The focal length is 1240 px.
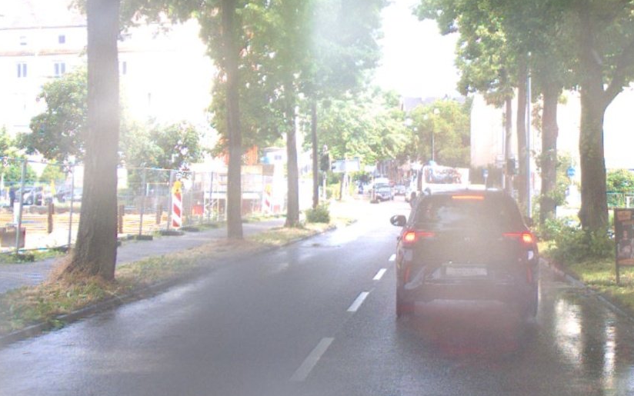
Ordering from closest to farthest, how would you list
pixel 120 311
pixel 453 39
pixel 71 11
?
1. pixel 120 311
2. pixel 71 11
3. pixel 453 39

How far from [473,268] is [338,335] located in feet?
5.68

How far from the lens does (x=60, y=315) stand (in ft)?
53.3

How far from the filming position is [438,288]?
47.7 feet

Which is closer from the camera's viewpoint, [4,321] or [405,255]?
[405,255]

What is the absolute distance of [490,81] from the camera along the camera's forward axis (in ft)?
196

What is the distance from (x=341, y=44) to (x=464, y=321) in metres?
33.9

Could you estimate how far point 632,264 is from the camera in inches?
765

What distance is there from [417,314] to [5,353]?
536cm

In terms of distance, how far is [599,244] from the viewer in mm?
24455

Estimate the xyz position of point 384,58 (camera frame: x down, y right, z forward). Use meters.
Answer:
(-4.81, 2.44, 44.88)

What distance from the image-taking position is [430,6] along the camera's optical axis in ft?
157

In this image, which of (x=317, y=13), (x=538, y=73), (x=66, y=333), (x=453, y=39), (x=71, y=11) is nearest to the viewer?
(x=66, y=333)

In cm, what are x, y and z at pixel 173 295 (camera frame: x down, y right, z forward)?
(152, -233, 2078)

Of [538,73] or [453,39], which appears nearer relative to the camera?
[538,73]

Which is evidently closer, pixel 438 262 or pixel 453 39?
pixel 438 262

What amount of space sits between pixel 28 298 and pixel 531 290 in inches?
297

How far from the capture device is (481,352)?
1238 centimetres

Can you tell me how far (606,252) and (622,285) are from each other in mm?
4622

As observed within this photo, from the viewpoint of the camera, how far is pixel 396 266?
579 inches

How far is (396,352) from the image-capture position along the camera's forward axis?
40.6 ft

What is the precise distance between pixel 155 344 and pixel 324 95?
30983 millimetres

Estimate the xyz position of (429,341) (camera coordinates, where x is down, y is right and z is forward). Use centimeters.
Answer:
(160, 132, 1447)
